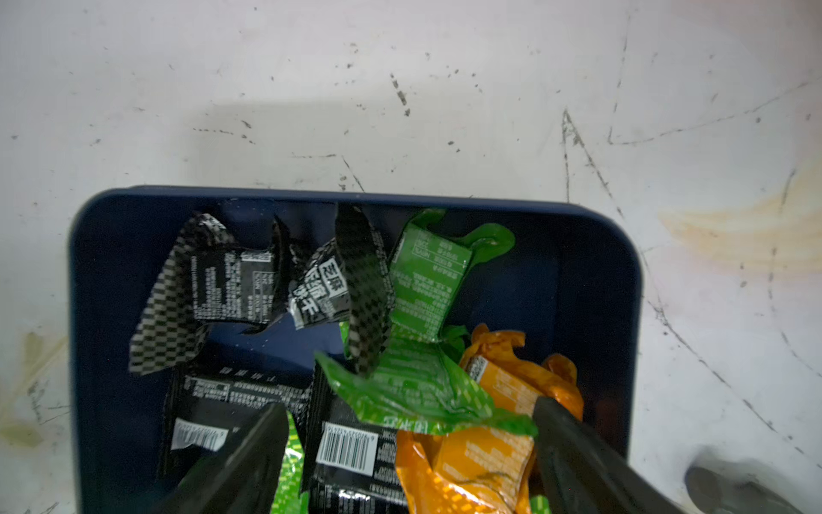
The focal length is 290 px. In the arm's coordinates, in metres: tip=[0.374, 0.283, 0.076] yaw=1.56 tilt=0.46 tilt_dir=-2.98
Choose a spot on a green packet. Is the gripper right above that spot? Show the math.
Green packet: at (418, 395)
Spot straight below the gripper: (409, 415)
Offset right in the image ~ 0.003 m
Offset up in the image ~ 0.004 m
Image right, in the arm's axes = (cos(yaw), sin(yaw)) = (cos(1.56), sin(1.56)) = (0.011, 1.000)
Image up, in the arm's axes = (-sin(yaw), cos(yaw)) = (-1.000, 0.011)
Move = offset right * image right + offset up * image up = 0.003 * (0.011, 1.000) + 0.004 * (-1.000, 0.011) = (-0.004, 0.003) m
Goal = tip + move = (0.374, 0.283) + (-0.004, 0.003) = (0.370, 0.286) m
Distance to move = sqrt((-0.004)**2 + 0.003**2) = 0.005 m
Lined up (within 0.02 m)? 0.005 < 0.02, so yes
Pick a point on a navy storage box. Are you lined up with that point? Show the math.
Navy storage box: at (561, 290)
Spot straight below the gripper: (409, 415)
Offset right in the image ~ 0.070 m
Offset up in the image ~ 0.034 m
Image right, in the arm's axes = (cos(yaw), sin(yaw)) = (cos(1.56), sin(1.56)) = (0.011, 1.000)
Image up, in the arm's axes = (-sin(yaw), cos(yaw)) = (-1.000, 0.011)
Move = offset right * image right + offset up * image up = 0.070 * (0.011, 1.000) + 0.034 * (-1.000, 0.011) = (-0.033, 0.070) m
Goal = tip + move = (0.374, 0.283) + (-0.033, 0.070) = (0.341, 0.353) m
Distance to move = sqrt((-0.033)**2 + 0.070**2) = 0.077 m
Lined up (within 0.02 m)? 0.077 >= 0.02, so no
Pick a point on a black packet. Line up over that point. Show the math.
Black packet: at (349, 468)
Spot straight below the gripper: (409, 415)
Offset right in the image ~ -0.028 m
Offset up in the image ~ -0.037 m
Image right, in the arm's axes = (cos(yaw), sin(yaw)) = (cos(1.56), sin(1.56)) = (0.011, 1.000)
Image up, in the arm's axes = (-sin(yaw), cos(yaw)) = (-1.000, 0.011)
Move = offset right * image right + offset up * image up = -0.028 * (0.011, 1.000) + (-0.037) * (-1.000, 0.011) = (0.037, -0.028) m
Goal = tip + move = (0.374, 0.283) + (0.037, -0.028) = (0.411, 0.255) m
Distance to move = sqrt(0.037**2 + (-0.028)**2) = 0.046 m
Lined up before moving (within 0.02 m)? 0.046 >= 0.02, so no
